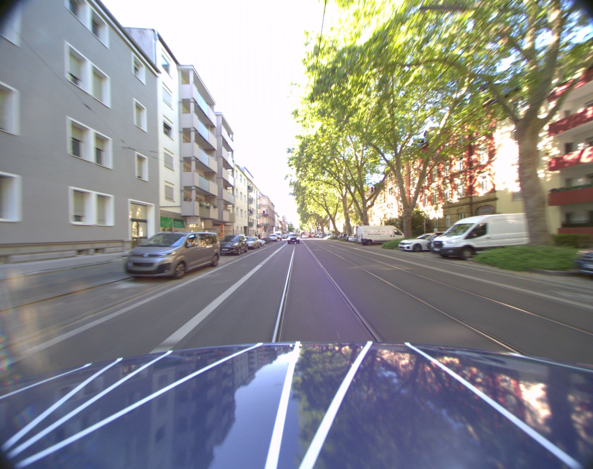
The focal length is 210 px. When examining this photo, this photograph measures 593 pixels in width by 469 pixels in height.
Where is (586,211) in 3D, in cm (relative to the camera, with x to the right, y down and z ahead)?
(2248, -175, 1636)

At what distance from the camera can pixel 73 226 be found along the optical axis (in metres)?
10.7

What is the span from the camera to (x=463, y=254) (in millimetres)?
11179

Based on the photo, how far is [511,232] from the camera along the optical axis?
11.2 meters

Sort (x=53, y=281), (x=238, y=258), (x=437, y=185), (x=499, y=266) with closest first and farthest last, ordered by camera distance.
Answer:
(x=53, y=281)
(x=499, y=266)
(x=238, y=258)
(x=437, y=185)

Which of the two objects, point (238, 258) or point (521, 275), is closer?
point (521, 275)

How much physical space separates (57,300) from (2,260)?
16.5ft

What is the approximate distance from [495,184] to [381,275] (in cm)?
2391

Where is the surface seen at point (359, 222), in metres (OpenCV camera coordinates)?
(20.20, -3.79, 68.17)

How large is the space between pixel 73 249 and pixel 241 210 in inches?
1247

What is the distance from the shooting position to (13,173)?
323 inches

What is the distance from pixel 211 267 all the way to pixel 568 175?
2773cm

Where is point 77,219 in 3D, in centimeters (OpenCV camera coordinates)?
(-1146, -79, 1120)

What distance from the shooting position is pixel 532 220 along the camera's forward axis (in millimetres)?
9039

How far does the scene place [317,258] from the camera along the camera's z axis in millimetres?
13915

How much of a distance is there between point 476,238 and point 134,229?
22266mm

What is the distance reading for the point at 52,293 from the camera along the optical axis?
21.5 ft

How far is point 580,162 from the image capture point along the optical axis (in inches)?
594

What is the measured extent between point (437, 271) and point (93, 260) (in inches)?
669

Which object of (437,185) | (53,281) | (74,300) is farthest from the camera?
(437,185)

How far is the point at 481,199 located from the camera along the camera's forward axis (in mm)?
24108

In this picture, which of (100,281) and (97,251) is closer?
(100,281)

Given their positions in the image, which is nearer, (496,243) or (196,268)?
(196,268)
